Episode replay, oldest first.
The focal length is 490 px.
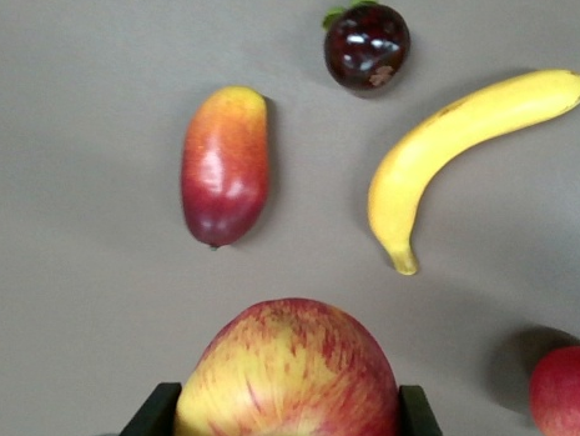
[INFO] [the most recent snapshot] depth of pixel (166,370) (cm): 44.2
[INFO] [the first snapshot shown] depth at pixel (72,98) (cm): 42.3
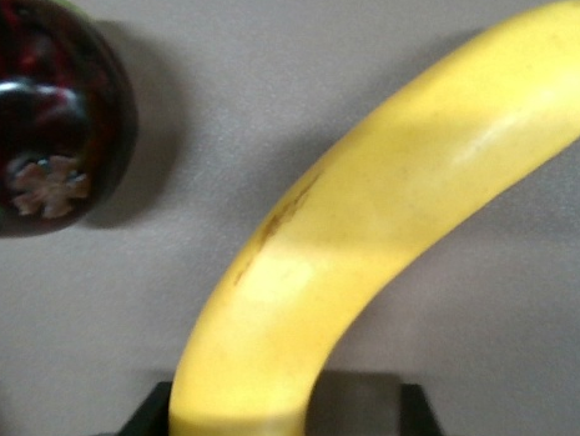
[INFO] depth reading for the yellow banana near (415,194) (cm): 11.0
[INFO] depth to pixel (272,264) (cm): 11.5
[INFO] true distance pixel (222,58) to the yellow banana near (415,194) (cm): 7.7
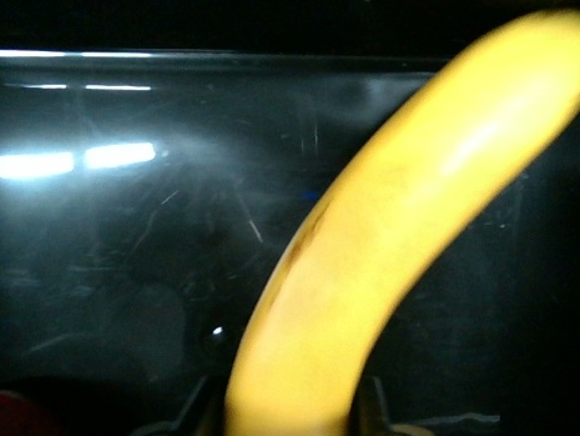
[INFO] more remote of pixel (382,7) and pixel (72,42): pixel (72,42)
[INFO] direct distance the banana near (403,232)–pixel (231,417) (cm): 7.4
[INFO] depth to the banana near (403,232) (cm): 12.8
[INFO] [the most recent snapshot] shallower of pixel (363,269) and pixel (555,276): pixel (363,269)
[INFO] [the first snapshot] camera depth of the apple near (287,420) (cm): 12.7
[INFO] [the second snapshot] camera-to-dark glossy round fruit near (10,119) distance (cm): 10.6
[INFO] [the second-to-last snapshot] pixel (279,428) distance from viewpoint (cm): 12.4
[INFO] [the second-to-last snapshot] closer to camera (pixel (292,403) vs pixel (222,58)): pixel (292,403)
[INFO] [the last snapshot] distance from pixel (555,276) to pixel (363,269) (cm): 9.8
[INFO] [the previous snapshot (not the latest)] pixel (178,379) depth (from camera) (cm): 12.9
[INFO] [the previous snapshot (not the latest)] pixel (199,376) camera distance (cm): 12.2
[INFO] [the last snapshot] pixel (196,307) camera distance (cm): 19.1
